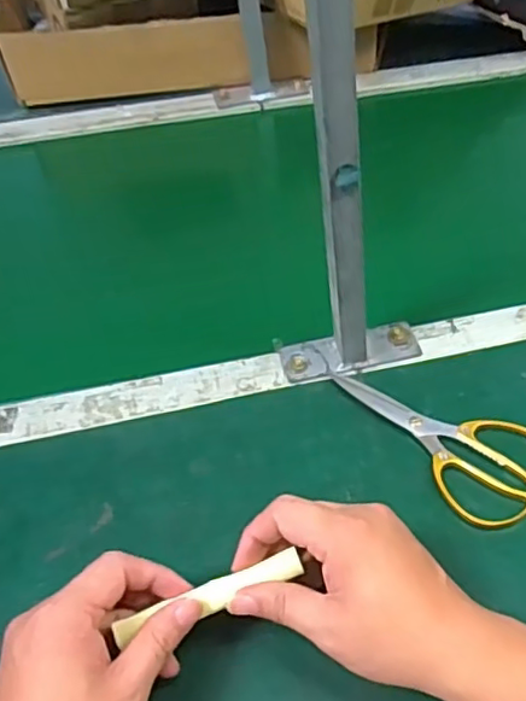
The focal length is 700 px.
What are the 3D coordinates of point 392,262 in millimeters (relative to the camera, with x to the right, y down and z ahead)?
(208, -137, 1117)

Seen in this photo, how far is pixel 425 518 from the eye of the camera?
1.451 feet

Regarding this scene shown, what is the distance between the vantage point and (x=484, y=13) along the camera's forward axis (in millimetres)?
861

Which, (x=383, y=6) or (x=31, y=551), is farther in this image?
(x=383, y=6)

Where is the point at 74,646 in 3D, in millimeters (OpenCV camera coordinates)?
(-86, 136, 324)

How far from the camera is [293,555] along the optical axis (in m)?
0.379

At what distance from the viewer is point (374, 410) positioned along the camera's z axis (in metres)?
0.510

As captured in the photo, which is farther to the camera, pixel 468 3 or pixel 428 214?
pixel 428 214

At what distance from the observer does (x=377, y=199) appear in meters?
1.050

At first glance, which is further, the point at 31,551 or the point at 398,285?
the point at 398,285

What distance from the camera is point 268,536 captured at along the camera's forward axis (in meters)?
0.369

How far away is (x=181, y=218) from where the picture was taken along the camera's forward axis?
103.7cm

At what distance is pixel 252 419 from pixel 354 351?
3.62 inches

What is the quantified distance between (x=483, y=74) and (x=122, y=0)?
0.424m

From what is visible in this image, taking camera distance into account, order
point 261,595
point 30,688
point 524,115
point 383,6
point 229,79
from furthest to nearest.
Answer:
1. point 524,115
2. point 229,79
3. point 383,6
4. point 261,595
5. point 30,688

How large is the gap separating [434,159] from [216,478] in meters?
0.724

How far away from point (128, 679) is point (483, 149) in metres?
0.929

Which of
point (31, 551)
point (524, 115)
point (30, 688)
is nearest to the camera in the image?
point (30, 688)

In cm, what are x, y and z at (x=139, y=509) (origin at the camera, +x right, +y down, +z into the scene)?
(-8.2, 10.9, 48.0)

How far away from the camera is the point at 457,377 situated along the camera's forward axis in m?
0.532

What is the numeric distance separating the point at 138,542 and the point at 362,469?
6.16 inches

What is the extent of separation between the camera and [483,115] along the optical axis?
101.1 cm

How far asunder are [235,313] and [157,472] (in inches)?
23.83
